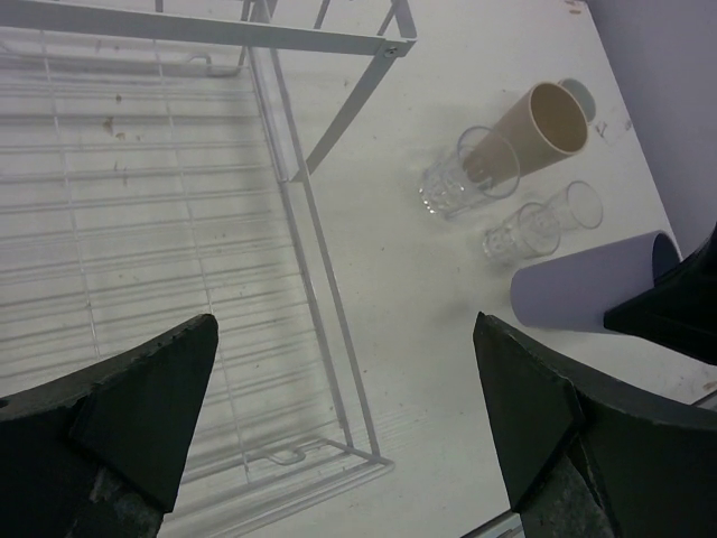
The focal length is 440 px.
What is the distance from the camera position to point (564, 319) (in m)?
0.389

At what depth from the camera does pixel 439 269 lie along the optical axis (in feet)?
1.697

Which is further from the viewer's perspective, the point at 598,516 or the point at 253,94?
the point at 253,94

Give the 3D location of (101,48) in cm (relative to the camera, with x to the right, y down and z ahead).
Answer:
(-25.4, -21.5, 41.4)

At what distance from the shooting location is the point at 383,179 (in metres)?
0.515

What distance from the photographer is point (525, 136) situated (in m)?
0.459

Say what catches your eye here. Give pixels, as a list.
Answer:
- tan tumbler (538, 129)
- white wire dish rack (303, 213)

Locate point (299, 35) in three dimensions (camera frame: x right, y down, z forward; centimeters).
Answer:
(-3.5, -12.5, 22.8)

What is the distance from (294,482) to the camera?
15.35 inches

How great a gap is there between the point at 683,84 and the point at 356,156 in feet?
2.022

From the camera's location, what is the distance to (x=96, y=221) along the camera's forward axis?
37.8 cm

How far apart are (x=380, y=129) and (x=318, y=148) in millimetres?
214

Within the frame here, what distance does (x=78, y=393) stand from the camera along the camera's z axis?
0.260 feet

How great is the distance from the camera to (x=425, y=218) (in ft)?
1.731

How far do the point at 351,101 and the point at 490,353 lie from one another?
0.213 meters

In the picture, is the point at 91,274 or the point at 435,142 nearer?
the point at 91,274

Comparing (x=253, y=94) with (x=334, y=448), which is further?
(x=253, y=94)

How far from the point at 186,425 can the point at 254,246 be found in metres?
0.321
